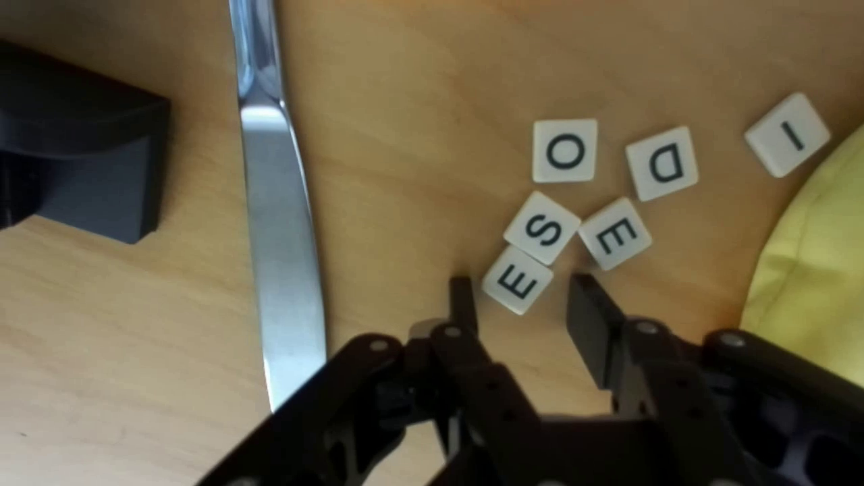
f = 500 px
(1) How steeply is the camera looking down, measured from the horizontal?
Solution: Approx. 71°.
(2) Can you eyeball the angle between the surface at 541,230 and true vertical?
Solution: Approx. 88°.
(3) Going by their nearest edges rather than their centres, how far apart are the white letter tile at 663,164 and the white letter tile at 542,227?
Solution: Approx. 19 millimeters.
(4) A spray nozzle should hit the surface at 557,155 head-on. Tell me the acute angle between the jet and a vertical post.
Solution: Approx. 2°.
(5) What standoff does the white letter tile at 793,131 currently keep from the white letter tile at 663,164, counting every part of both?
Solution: Approx. 16 millimeters.
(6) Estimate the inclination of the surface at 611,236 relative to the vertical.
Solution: Approx. 88°.
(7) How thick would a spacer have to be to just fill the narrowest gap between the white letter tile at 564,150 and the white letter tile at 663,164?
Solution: Approx. 10 millimeters.
